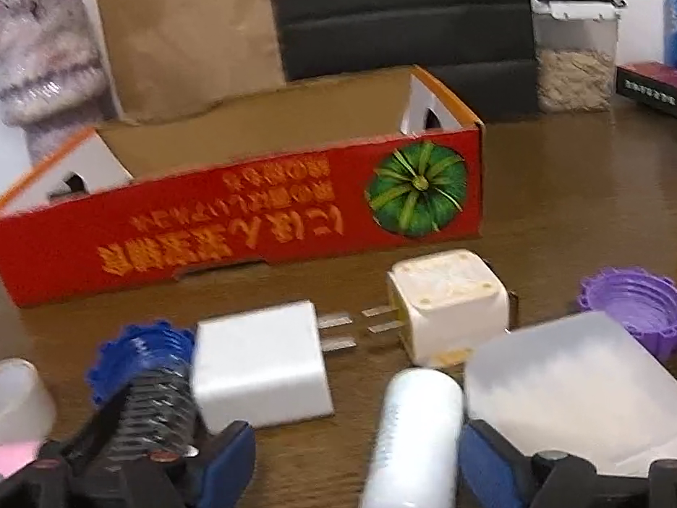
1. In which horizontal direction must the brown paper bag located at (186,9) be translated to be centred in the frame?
right
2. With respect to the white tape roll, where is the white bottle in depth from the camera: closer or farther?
closer
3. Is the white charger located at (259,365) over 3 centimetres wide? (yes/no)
Yes.
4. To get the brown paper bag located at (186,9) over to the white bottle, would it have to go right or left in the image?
right
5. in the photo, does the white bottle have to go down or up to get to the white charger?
up
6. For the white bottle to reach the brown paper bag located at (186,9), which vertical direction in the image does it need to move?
up
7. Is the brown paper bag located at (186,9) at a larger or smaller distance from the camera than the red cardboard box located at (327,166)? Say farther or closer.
farther
